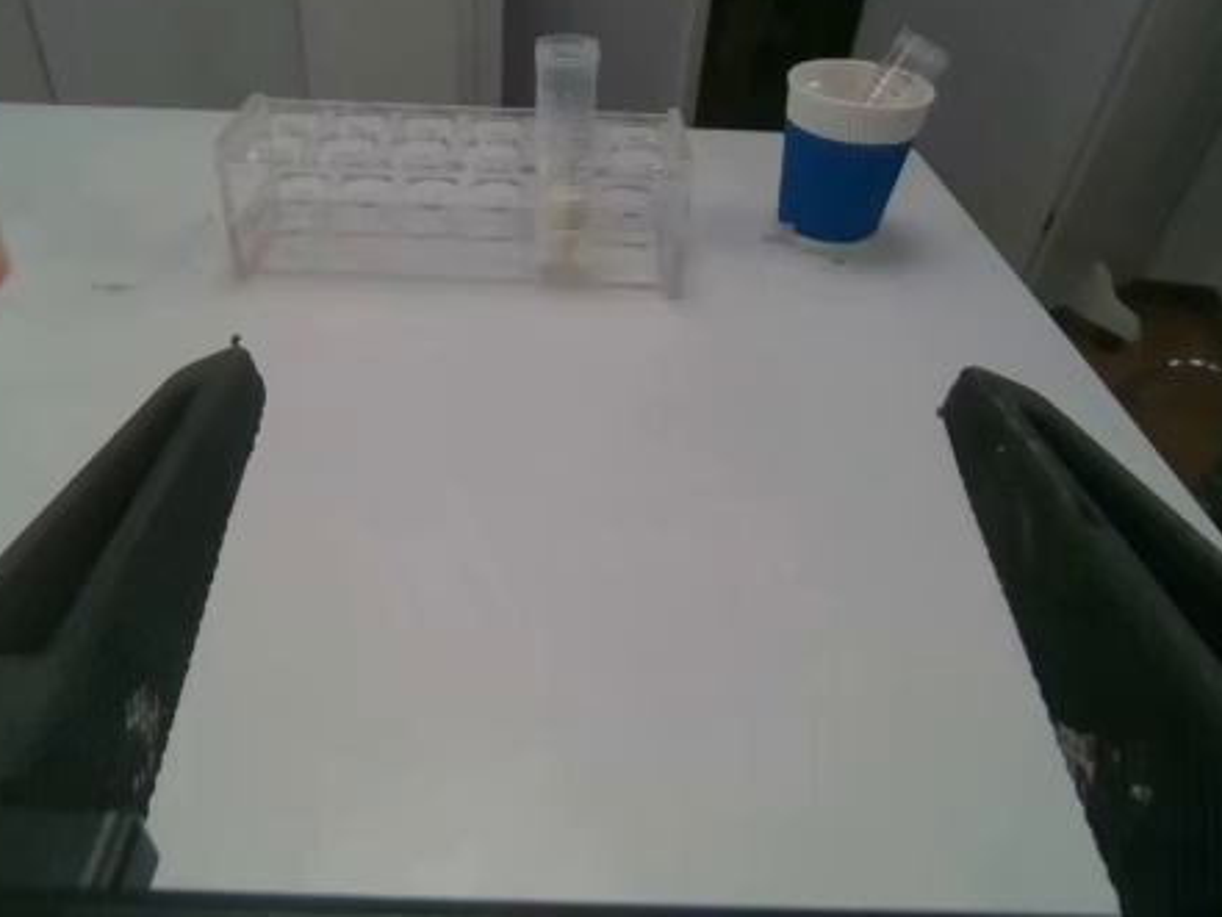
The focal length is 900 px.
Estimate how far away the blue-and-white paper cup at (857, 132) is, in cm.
51.5
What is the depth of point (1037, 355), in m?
0.444
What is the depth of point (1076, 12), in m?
1.367
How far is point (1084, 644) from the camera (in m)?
0.091
